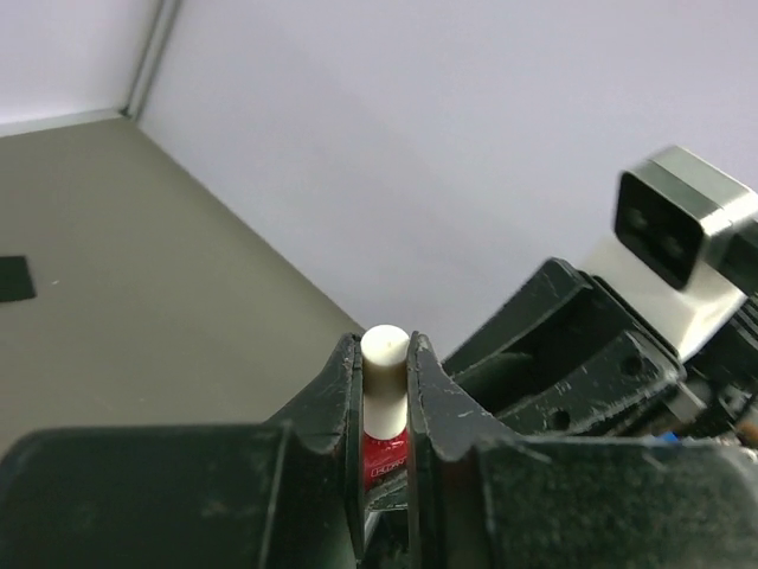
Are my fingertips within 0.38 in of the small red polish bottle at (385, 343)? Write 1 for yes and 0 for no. 0
